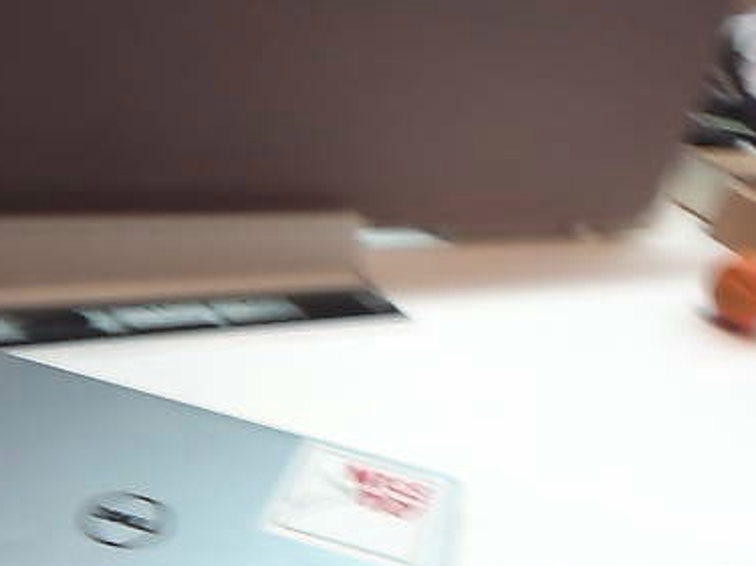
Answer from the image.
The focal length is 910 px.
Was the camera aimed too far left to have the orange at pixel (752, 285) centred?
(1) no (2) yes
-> (2)
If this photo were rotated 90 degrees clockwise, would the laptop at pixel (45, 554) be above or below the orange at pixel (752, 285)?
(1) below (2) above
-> (2)
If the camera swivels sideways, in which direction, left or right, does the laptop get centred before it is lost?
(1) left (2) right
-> (1)
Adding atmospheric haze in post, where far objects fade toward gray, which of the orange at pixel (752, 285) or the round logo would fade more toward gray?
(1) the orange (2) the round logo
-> (1)
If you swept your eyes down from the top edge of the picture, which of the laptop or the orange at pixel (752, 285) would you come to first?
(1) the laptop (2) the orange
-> (2)
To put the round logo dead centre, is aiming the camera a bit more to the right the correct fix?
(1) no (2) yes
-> (1)
